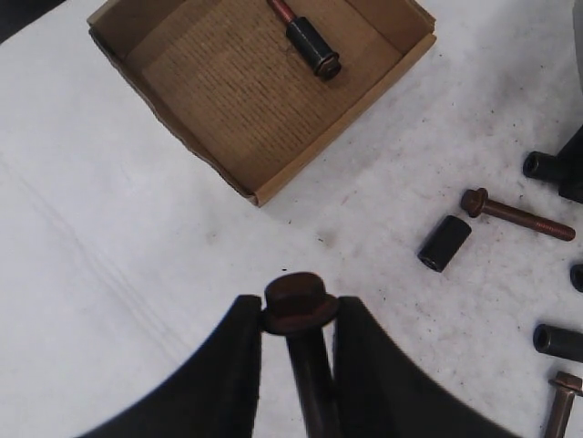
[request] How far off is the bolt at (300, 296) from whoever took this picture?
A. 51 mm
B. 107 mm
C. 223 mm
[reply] B.
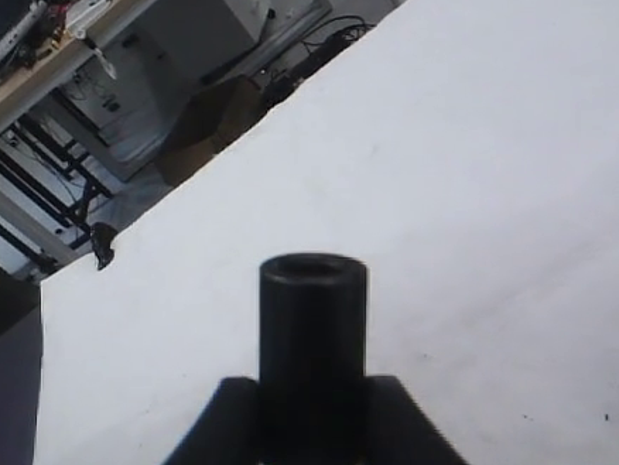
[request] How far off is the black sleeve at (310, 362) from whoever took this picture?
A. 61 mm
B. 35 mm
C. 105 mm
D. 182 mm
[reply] C.
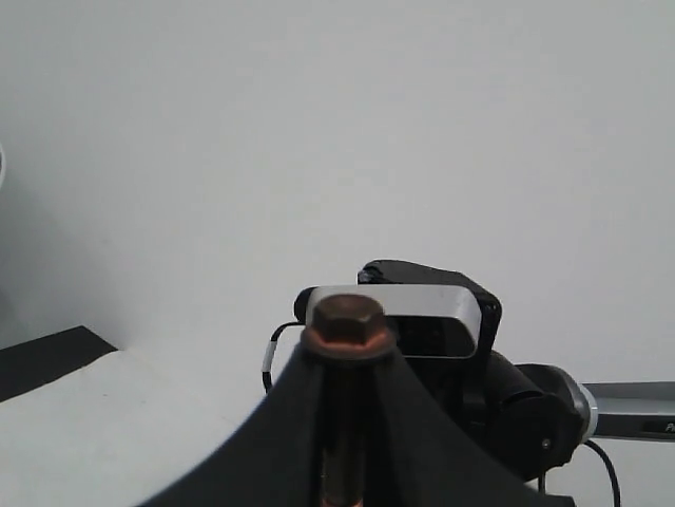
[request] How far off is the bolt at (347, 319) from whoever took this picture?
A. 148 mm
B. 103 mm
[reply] B.
